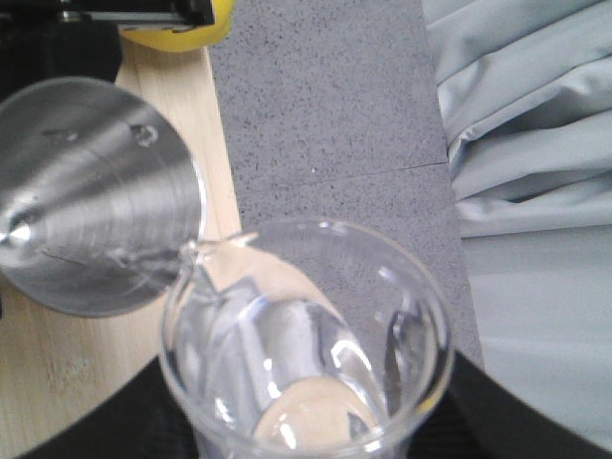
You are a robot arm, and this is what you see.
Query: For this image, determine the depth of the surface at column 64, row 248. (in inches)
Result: Approx. 5.1 in.
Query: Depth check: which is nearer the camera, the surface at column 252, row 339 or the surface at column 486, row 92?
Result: The surface at column 252, row 339.
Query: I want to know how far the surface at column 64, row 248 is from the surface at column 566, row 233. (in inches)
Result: Approx. 19.2 in.
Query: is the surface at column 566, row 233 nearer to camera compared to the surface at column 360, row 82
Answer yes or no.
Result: No.
